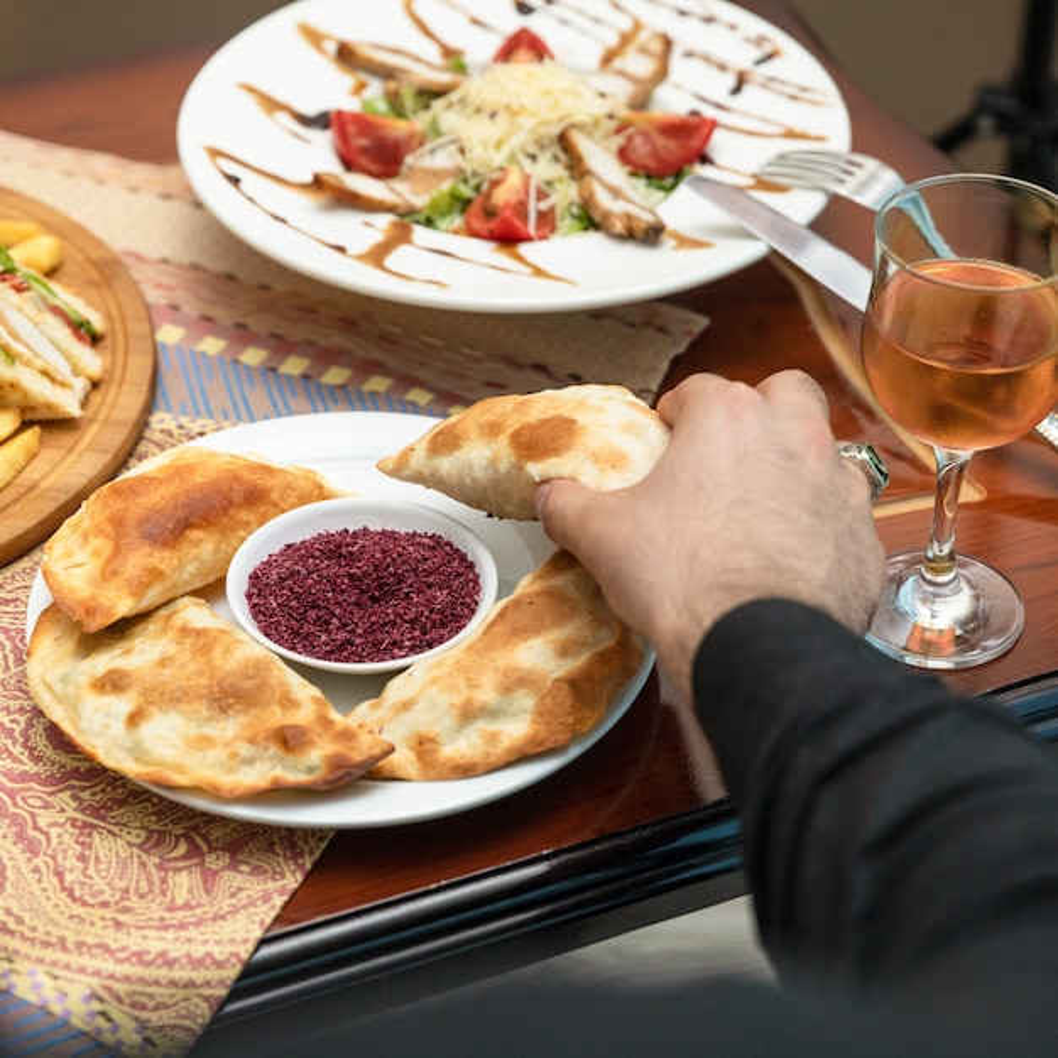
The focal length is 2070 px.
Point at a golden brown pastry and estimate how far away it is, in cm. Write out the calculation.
Location: (191, 705)
Endpoints: (29, 654), (377, 759)
Apparent span = √((377 - 29)² + (759 - 654)²) = 363 px
True span ≈ 13.7 cm
Depth = focal length · true span / apparent span = 2070 · 13.7 / 363 = 78.1 cm
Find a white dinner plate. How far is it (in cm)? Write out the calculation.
Location: (514, 560)
Endpoints: (332, 413), (418, 818)
Apparent span = √((418 - 332)² + (818 - 413)²) = 414 px
True span ≈ 17.6 cm
Depth = focal length · true span / apparent span = 2070 · 17.6 / 414 = 88.0 cm
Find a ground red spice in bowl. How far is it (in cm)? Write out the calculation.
Location: (364, 594)
Endpoints: (247, 600), (480, 587)
Apparent span = √((480 - 247)² + (600 - 587)²) = 233 px
True span ≈ 9.4 cm
Depth = focal length · true span / apparent span = 2070 · 9.4 / 233 = 83.5 cm
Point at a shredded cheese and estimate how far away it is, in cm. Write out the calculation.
Location: (521, 120)
Endpoints: (419, 119), (616, 120)
Apparent span = √((616 - 419)² + (120 - 119)²) = 197 px
True span ≈ 11.0 cm
Depth = focal length · true span / apparent span = 2070 · 11.0 / 197 = 115.6 cm
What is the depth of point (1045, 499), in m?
0.955
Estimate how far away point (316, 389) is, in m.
1.042
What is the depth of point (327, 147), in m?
1.145
